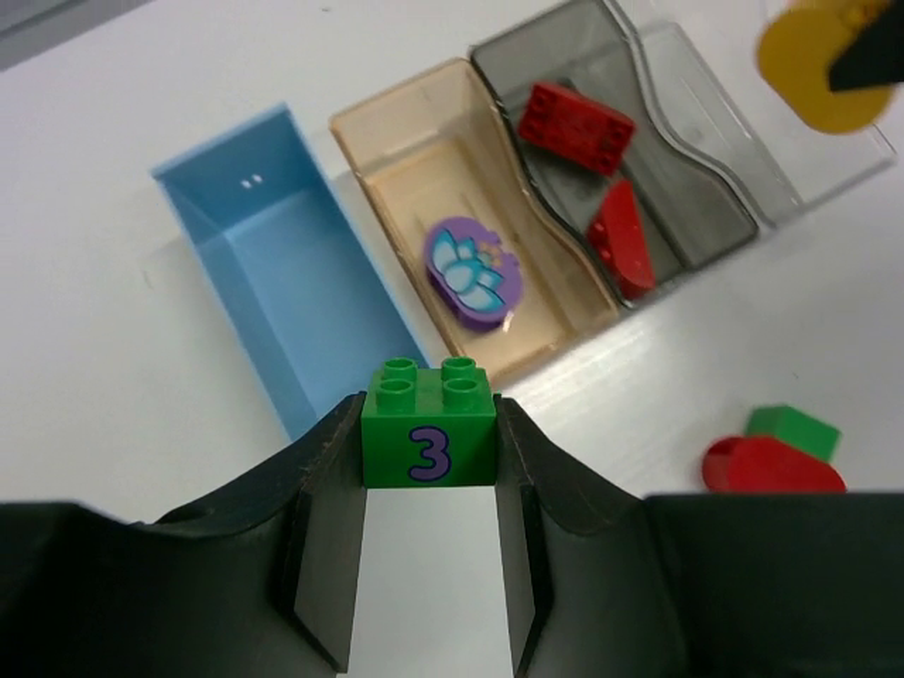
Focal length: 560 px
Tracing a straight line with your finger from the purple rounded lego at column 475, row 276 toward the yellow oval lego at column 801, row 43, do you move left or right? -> right
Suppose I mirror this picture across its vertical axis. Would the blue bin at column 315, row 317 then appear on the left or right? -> right
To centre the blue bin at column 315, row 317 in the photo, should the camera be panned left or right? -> left
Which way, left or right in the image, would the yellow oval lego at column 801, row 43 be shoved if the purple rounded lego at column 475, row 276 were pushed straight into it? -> right
